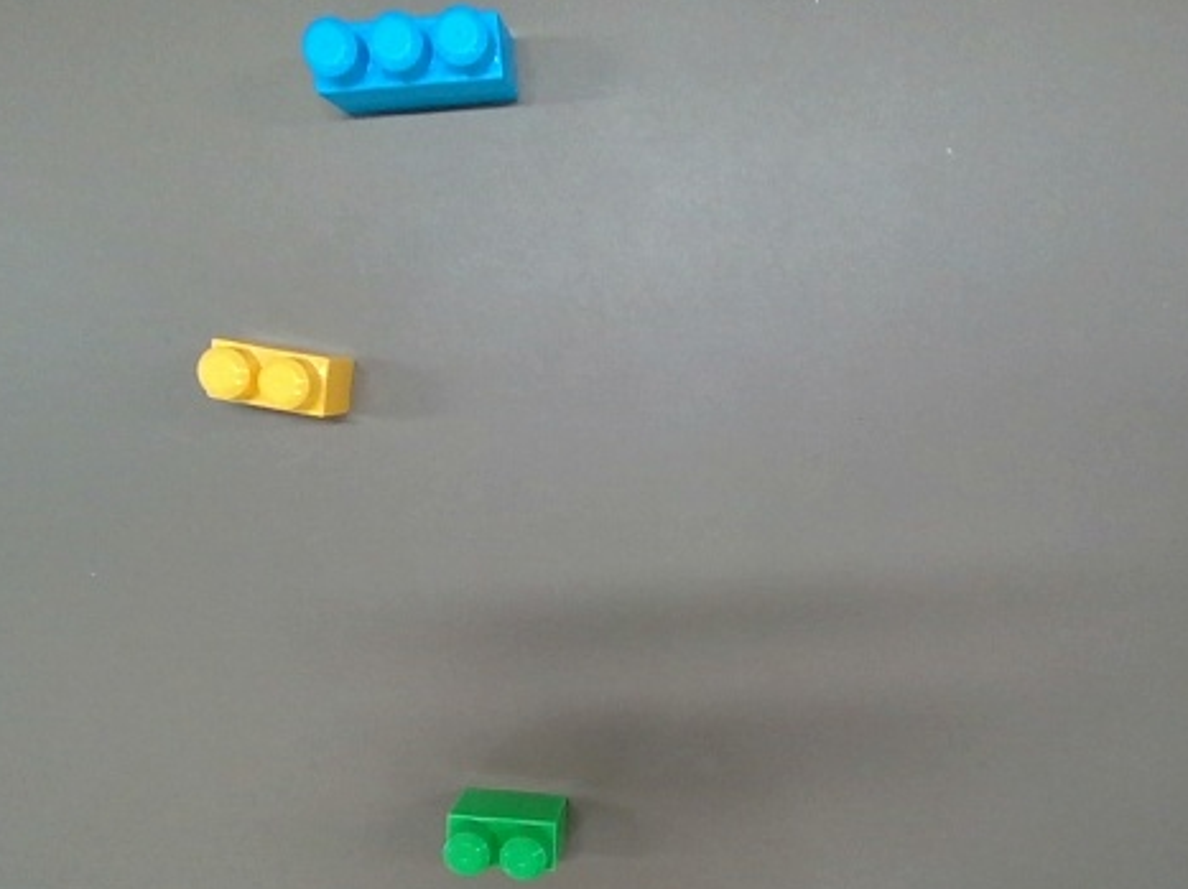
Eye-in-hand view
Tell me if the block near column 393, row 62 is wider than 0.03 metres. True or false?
True
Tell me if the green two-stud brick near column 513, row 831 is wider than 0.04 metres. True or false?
True
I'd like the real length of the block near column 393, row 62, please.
0.097 metres
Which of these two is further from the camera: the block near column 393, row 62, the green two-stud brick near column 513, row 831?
The green two-stud brick
